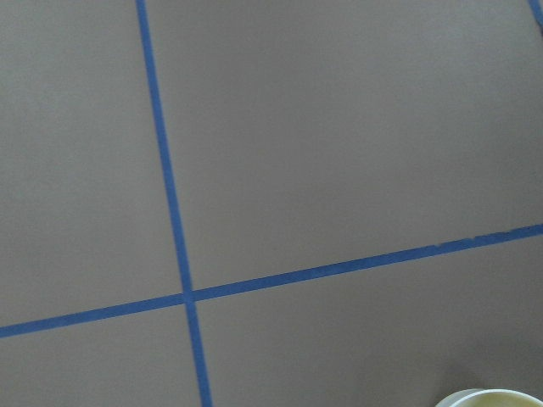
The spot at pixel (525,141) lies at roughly 0.376 m from the camera.
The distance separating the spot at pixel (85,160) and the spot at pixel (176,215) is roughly 0.112 m.
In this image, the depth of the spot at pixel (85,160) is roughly 0.400 m.
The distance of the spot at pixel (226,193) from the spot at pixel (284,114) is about 0.099 m.
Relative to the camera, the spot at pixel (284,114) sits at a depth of 0.396 m.
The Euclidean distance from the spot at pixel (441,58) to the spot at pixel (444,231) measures 0.175 m.
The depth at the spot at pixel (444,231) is 0.367 m.
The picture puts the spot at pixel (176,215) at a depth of 0.385 m.
